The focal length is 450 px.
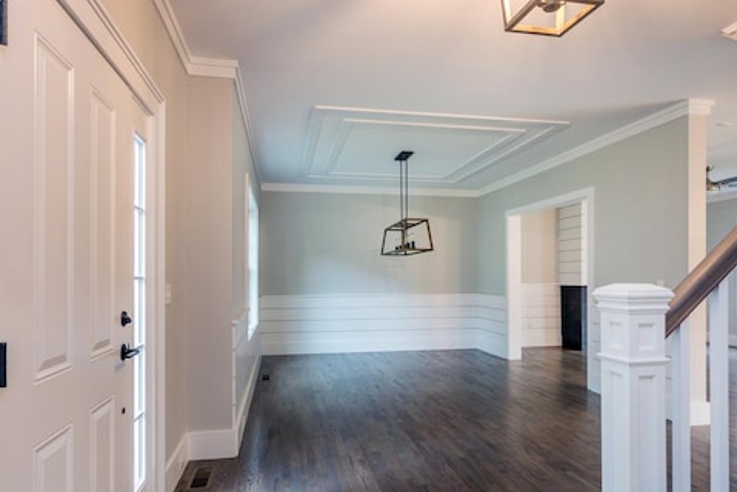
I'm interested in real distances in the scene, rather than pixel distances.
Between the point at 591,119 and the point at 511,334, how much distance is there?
131 inches

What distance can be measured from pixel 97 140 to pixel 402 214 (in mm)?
6050

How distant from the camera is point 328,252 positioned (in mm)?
7206

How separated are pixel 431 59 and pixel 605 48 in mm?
1073

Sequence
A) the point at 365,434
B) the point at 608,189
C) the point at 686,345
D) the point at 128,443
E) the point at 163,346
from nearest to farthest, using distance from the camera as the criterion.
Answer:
the point at 686,345
the point at 128,443
the point at 163,346
the point at 365,434
the point at 608,189

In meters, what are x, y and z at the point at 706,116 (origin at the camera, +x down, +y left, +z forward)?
(-1.06, -2.79, 3.83)

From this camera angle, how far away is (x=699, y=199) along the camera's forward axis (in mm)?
3725

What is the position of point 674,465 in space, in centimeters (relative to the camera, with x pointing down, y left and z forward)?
(61, -85, 122)

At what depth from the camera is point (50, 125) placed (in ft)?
4.36

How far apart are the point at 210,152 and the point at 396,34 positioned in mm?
1409

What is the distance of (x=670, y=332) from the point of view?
1255 mm

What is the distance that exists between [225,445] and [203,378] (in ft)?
1.58

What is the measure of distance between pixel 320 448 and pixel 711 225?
26.9 ft

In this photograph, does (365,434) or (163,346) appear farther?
(365,434)

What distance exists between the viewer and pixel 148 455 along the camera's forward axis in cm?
217

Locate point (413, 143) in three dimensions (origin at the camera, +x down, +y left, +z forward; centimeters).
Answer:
(-109, -48, 500)

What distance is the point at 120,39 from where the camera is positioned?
1840 mm

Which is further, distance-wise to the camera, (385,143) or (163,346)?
(385,143)

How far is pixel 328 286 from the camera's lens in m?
7.17

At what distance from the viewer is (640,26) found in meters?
2.68

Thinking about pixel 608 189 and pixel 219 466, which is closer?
pixel 219 466

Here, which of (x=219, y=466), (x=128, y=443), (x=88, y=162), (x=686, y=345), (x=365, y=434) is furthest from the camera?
(x=365, y=434)

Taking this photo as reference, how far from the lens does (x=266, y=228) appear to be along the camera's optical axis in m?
7.04
